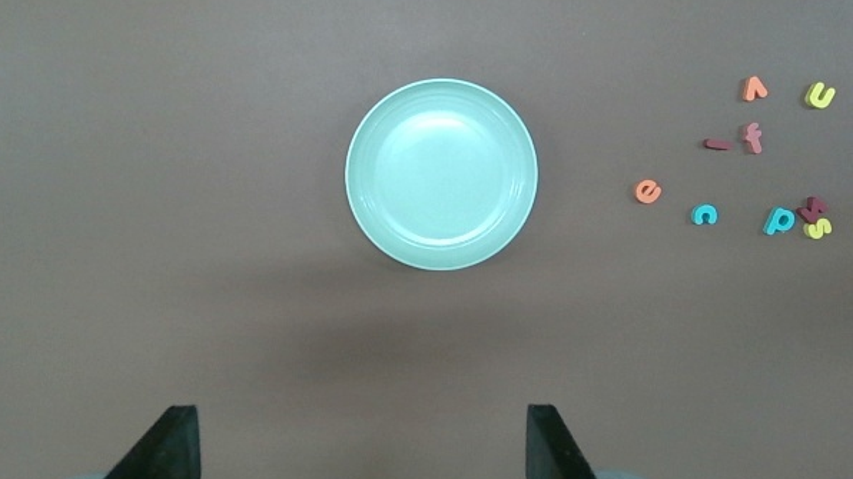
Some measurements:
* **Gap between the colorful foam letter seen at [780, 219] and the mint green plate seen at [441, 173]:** 26.4 cm
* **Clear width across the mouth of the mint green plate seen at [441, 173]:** 18.5 cm
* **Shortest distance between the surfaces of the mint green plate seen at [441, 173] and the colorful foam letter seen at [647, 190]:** 11.3 cm
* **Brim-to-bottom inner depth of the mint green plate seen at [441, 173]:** 2.1 cm
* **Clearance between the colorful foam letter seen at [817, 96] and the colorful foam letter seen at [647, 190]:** 17.8 cm
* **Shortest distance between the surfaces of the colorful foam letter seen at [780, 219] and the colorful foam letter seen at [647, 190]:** 12.3 cm
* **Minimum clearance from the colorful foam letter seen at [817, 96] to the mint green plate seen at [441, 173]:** 30.0 cm
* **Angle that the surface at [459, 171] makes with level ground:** 1°
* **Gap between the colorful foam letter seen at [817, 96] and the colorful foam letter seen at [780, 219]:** 10.9 cm
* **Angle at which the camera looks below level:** 78°
